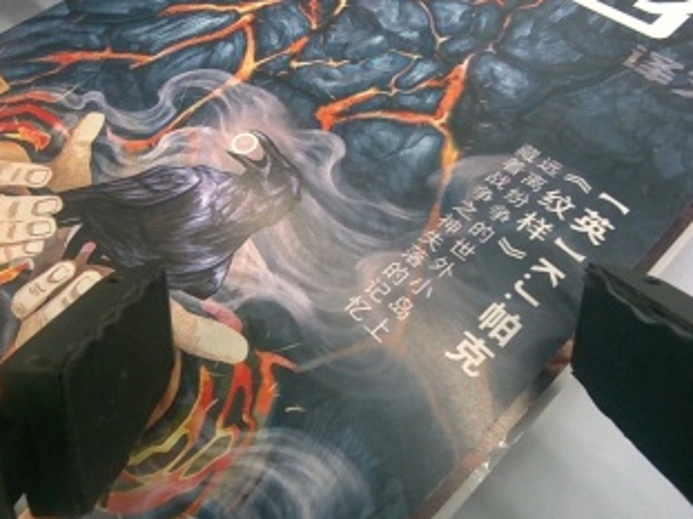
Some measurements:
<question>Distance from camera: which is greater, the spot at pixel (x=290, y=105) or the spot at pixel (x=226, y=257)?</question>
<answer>The spot at pixel (x=290, y=105)</answer>
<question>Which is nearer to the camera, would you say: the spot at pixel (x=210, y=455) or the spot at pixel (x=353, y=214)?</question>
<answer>The spot at pixel (x=210, y=455)</answer>
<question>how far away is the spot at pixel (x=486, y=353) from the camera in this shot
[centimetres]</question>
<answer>10.2 centimetres</answer>
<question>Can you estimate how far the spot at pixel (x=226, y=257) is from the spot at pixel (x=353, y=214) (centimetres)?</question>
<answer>3.3 centimetres</answer>
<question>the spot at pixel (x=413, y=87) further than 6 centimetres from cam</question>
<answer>Yes</answer>
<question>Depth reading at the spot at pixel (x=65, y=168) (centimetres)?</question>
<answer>13.1 centimetres</answer>
